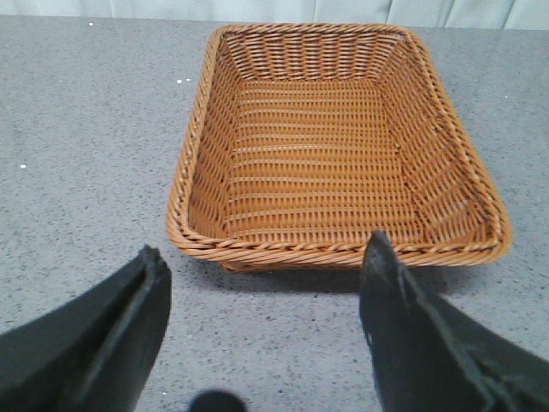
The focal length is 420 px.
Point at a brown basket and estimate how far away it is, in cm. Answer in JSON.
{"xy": [327, 136], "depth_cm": 44.2}
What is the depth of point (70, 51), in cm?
59.1
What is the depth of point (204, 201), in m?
0.343
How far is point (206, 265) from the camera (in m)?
0.344
